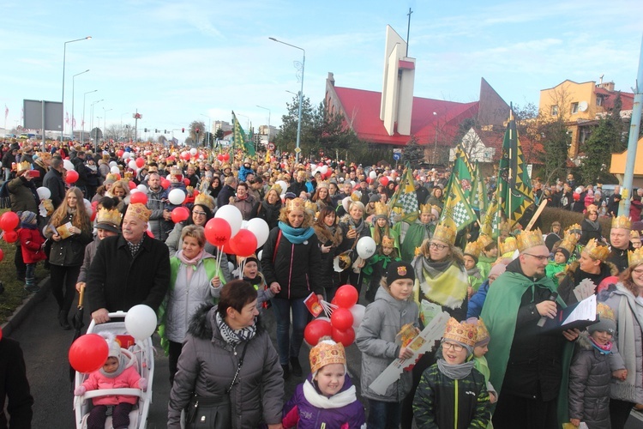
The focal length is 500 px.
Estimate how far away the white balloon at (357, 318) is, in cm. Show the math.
Edges: (353, 305), (357, 328)
Actual span: about 22.0 cm
Apparent span = sqrt((357 - 353)^2 + (328 - 305)^2) = 23 px
Depth = focal length * actual span / apparent span = 500 * 22.0 / 23 = 478.3 cm
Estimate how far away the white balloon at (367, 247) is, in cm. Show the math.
Edges: (365, 236), (365, 259)
Actual span: about 30.7 cm
Apparent span = 259 - 236 = 23 px
Depth = focal length * actual span / apparent span = 500 * 30.7 / 23 = 667.4 cm
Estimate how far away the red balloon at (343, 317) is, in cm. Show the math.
Edges: (330, 319), (353, 319)
Actual span: about 21.4 cm
Apparent span = 353 - 330 = 23 px
Depth = focal length * actual span / apparent span = 500 * 21.4 / 23 = 465.2 cm
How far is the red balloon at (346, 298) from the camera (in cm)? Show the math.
Edges: (333, 297), (358, 297)
Actual span: about 23.6 cm
Apparent span = 358 - 333 = 25 px
Depth = focal length * actual span / apparent span = 500 * 23.6 / 25 = 472.0 cm
